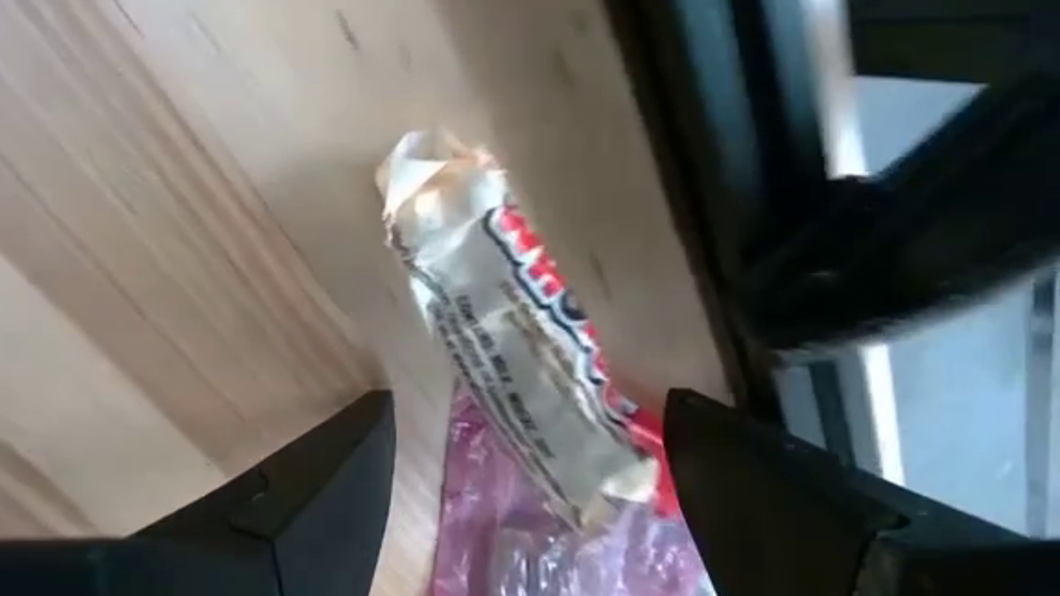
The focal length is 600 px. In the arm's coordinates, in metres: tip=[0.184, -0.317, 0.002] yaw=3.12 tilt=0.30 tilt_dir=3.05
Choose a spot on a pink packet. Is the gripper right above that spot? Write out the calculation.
Pink packet: at (535, 552)
Going straight down, the gripper lands at: (539, 413)
Offset right in the picture ≈ 0.003 m
Offset up in the picture ≈ -0.038 m
Picture right, in the arm's axes = (cos(yaw), sin(yaw)) = (cos(3.12), sin(3.12)) = (-1.000, 0.022)
Picture up, in the arm's axes = (-sin(yaw), cos(yaw)) = (-0.022, -1.000)
Move = offset right · picture right + offset up · picture up = 0.003 · (-1.000, 0.022) + (-0.038) · (-0.022, -1.000) = (-0.002, 0.038) m
Goal = tip + move = (0.184, -0.317) + (-0.002, 0.038) = (0.182, -0.279) m
Distance to move = √((-0.002)² + 0.038²) = 0.038 m
Lined up (within 0.02 m)? 0.038 ≥ 0.02, so no
